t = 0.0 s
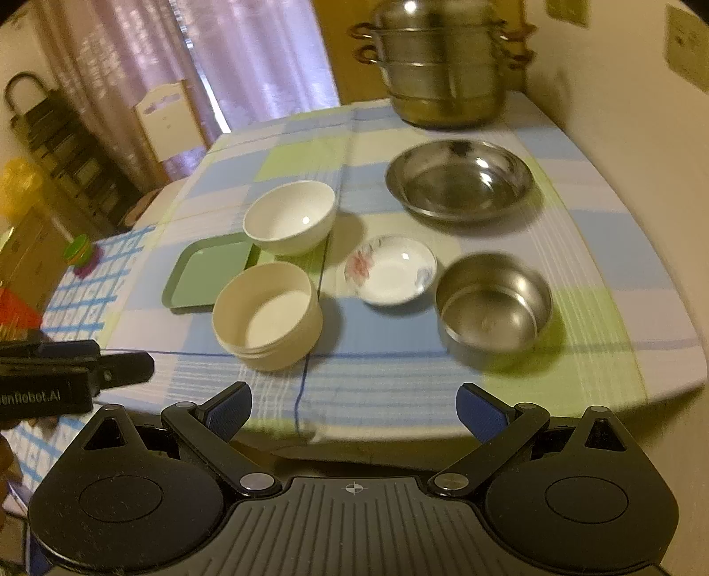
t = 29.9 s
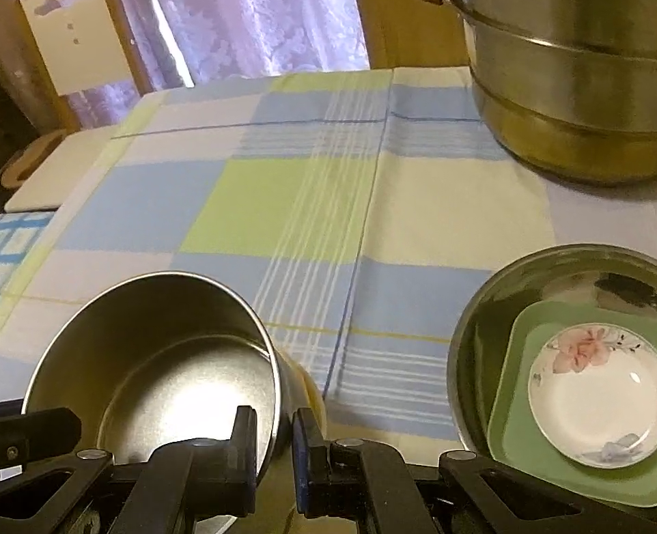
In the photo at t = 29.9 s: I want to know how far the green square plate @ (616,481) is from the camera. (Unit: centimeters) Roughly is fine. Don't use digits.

Twenty-six centimetres.

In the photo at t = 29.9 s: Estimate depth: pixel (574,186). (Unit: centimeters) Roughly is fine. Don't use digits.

Forty-five centimetres.

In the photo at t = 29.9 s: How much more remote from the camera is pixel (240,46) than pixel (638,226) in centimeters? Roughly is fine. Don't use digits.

One hundred seventeen centimetres.

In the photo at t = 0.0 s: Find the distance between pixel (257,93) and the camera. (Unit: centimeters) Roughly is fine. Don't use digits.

One hundred forty-eight centimetres.

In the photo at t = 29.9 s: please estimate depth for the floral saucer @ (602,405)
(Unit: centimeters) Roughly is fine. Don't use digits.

Thirty centimetres.

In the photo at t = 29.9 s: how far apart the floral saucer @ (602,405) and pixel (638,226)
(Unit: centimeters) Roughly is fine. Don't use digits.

Nineteen centimetres.

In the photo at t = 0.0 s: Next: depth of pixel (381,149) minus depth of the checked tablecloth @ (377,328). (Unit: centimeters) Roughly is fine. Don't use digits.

Twenty-three centimetres.

